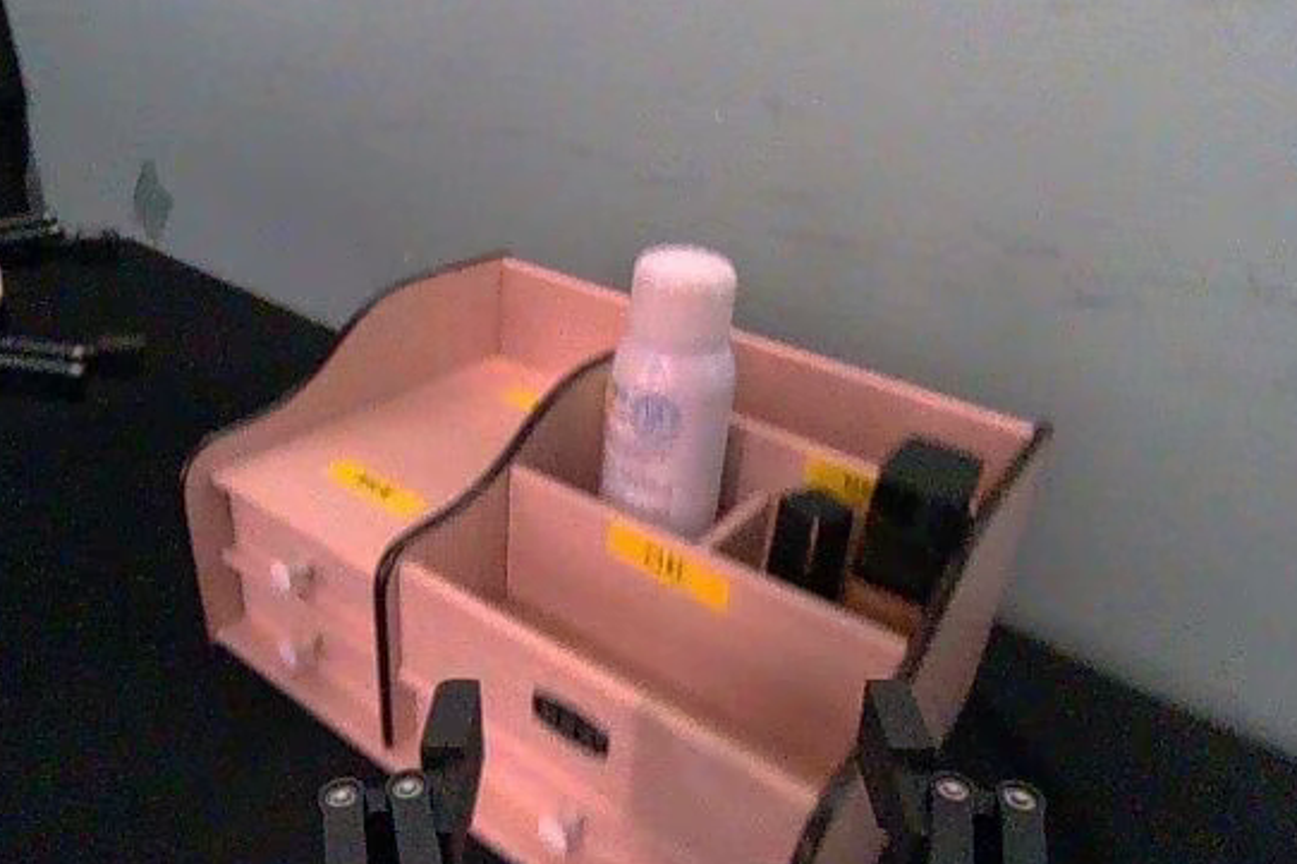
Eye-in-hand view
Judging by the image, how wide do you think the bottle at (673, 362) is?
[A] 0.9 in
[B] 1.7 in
B
